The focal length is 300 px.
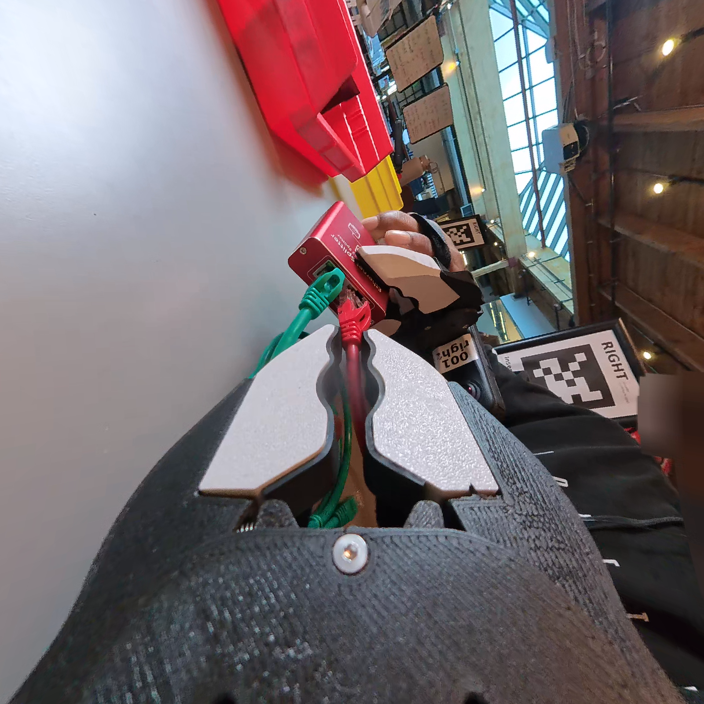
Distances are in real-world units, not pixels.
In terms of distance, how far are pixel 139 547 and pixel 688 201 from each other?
16.811 ft

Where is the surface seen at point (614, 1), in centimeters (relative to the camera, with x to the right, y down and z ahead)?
(291.2, -388.9, 327.8)

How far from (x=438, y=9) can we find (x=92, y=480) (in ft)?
24.019

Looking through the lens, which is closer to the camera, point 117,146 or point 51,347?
point 51,347

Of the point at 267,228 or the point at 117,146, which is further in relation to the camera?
the point at 267,228

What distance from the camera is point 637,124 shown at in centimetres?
321.6

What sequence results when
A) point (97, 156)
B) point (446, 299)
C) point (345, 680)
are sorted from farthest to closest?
point (446, 299) > point (97, 156) > point (345, 680)

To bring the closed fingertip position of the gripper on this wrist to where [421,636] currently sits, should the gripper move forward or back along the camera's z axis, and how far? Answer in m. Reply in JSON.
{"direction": "back", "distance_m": 0.103}

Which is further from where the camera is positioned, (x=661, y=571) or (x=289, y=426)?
(x=661, y=571)

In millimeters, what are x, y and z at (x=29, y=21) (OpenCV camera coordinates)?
(-128, -131, 117)

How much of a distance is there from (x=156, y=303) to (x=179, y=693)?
132mm

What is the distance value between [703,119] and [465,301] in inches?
164.86

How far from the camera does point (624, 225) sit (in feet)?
13.023

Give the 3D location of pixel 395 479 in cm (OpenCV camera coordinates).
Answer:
(1.0, 2.9, 6.8)

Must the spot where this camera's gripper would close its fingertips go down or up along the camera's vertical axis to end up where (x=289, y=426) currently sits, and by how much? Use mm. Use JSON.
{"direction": "down", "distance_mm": 29}

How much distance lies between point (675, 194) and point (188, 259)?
203.71 inches

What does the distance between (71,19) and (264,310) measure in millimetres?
156

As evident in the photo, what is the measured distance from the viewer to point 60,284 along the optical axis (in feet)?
0.331

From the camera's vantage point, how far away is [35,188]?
0.336ft

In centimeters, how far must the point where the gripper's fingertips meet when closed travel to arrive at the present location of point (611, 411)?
78.1

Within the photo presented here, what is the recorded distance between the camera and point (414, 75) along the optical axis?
193.1cm

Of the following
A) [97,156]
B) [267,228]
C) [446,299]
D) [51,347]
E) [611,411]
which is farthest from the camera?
[611,411]

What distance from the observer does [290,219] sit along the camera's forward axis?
28.9 centimetres

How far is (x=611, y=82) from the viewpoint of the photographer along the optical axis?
3406 millimetres

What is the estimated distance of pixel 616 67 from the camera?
3.526m

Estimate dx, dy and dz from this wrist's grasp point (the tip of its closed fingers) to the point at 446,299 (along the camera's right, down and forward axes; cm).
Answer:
(6.7, -2.8, 6.6)

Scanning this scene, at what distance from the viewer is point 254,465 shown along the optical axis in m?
0.069
